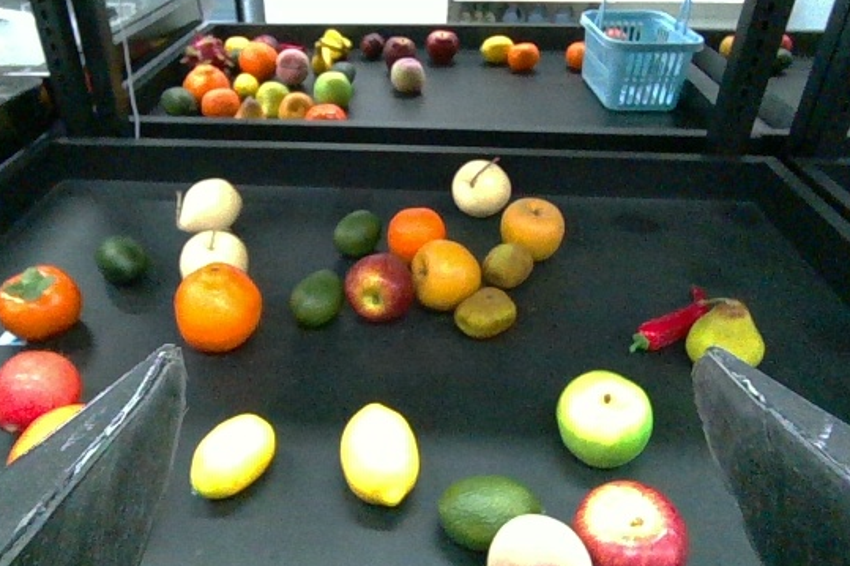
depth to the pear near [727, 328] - 64.8 centimeters
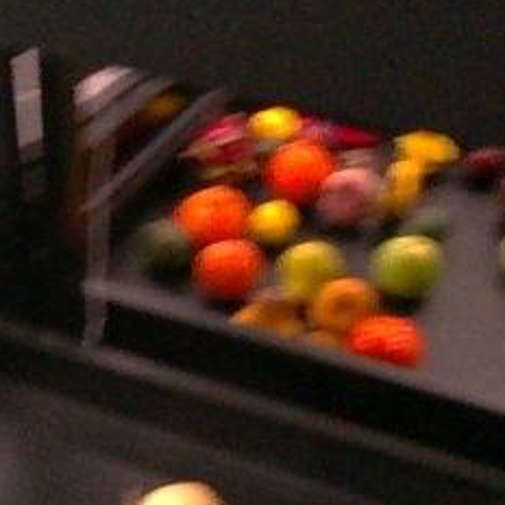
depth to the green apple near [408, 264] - 117.0 centimeters
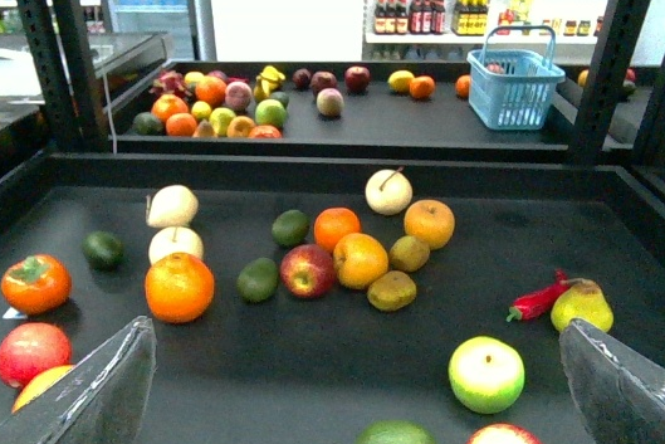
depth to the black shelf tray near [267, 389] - 61.4 centimeters
